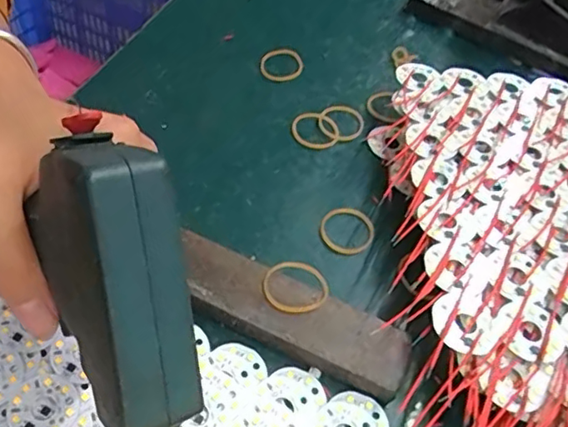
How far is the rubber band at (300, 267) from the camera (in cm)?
30.3
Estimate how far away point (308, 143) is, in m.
0.39
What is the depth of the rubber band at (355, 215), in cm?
34.4
